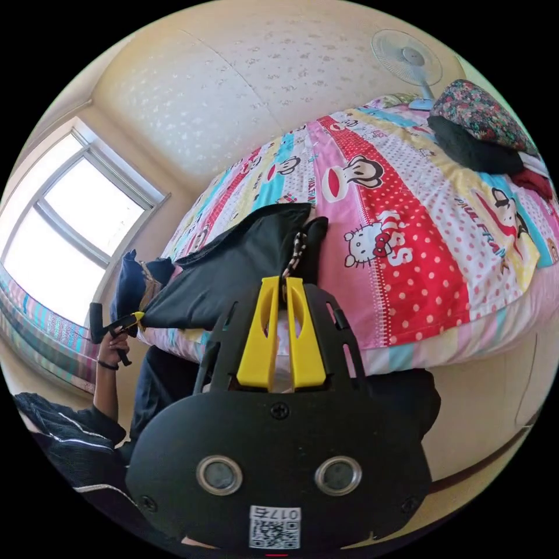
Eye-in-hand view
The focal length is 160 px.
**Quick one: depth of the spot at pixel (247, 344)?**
72 mm

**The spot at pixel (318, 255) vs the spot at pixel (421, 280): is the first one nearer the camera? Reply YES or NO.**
NO

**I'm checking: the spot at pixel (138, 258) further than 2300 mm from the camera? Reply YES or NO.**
NO

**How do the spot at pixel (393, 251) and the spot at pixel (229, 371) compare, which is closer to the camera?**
the spot at pixel (229, 371)

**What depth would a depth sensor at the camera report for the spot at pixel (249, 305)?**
92 mm

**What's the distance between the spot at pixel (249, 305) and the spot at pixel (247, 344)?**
25 mm

